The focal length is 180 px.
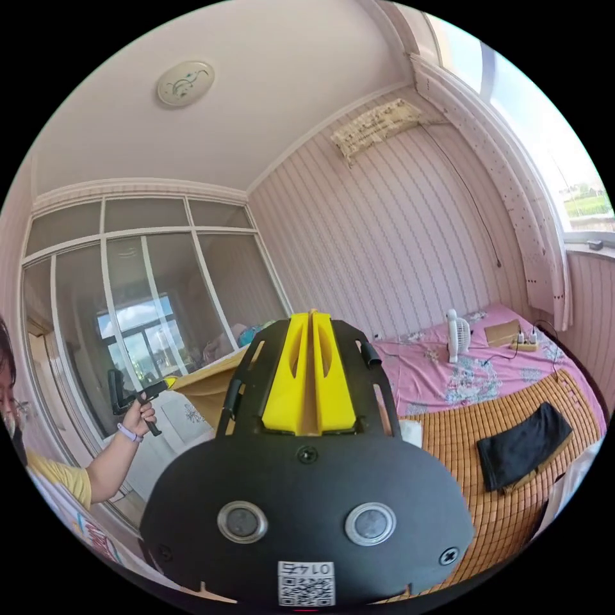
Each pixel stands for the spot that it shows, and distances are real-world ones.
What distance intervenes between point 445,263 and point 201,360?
256.1 cm

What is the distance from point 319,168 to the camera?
173.3 cm

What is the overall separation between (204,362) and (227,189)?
2.296 meters

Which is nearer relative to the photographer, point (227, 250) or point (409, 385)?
point (409, 385)

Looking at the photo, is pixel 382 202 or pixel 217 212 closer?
pixel 382 202

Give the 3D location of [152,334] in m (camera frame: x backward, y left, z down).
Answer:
(-1.208, 1.378, 0.187)

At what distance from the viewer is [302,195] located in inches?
77.16

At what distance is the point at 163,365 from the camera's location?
121.1 centimetres

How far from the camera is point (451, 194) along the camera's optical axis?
3.879 ft

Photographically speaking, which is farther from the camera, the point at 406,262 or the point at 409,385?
the point at 406,262

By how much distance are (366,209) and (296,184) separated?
97.5 cm

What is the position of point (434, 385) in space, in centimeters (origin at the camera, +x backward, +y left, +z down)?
(-88.3, -76.1, 44.2)

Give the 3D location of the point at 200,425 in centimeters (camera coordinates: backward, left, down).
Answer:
(-113.0, 88.7, 91.2)

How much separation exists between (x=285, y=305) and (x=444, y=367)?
2.049 meters

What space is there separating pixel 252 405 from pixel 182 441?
5.371ft

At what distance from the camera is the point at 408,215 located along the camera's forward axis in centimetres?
147.7

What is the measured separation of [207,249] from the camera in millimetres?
1830

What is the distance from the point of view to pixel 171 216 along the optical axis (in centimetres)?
147.7

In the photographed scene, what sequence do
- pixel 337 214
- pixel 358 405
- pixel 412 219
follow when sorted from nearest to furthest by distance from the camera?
pixel 358 405 < pixel 412 219 < pixel 337 214

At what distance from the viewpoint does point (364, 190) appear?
1602 millimetres

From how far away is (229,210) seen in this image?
2.170m

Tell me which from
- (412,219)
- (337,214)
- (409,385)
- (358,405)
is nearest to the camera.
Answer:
(358,405)

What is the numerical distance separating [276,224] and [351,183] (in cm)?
113.0
